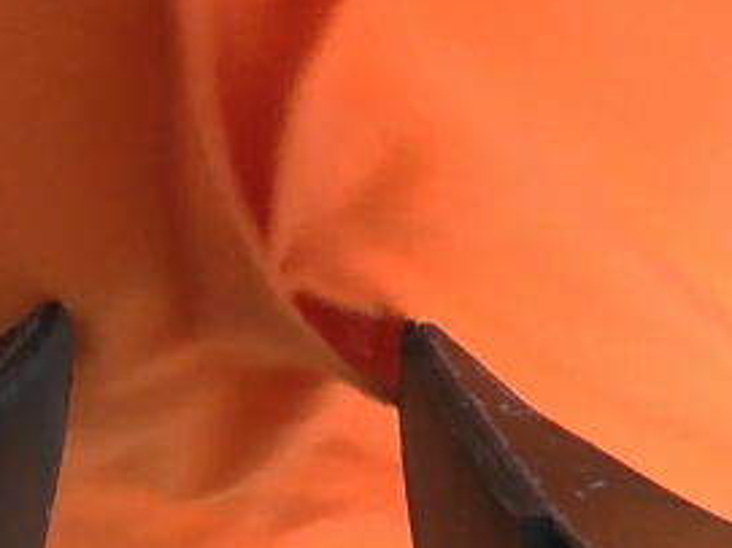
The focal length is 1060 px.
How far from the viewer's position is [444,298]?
0.202 meters

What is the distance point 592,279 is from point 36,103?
0.395 ft

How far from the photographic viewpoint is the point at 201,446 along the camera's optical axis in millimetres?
192

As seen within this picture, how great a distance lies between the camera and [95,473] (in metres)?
0.188

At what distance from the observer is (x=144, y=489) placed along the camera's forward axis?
0.195m

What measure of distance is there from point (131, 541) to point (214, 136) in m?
0.087

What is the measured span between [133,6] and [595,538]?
105 millimetres

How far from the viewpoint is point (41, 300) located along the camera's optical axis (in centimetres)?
16.5

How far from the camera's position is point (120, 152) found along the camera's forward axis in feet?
0.524

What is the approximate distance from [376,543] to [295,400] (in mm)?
59

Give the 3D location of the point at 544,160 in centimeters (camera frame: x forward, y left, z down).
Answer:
(19.9, -3.3, -2.1)

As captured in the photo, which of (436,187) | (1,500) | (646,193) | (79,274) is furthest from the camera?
(646,193)

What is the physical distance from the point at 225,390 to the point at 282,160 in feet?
0.146

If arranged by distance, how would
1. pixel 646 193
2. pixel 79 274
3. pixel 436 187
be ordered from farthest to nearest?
pixel 646 193, pixel 436 187, pixel 79 274

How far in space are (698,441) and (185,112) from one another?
17.2 cm

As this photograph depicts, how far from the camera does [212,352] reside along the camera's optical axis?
0.181m

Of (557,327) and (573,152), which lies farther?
(557,327)

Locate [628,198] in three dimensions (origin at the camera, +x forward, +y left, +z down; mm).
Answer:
(215, -52, -15)

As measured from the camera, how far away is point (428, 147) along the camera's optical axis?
18.4 centimetres

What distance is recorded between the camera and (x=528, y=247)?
207 mm

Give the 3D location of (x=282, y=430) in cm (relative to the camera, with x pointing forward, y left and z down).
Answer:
(19.8, 1.6, 2.9)

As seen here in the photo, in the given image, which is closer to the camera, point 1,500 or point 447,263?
point 1,500

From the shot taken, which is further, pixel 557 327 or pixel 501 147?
pixel 557 327
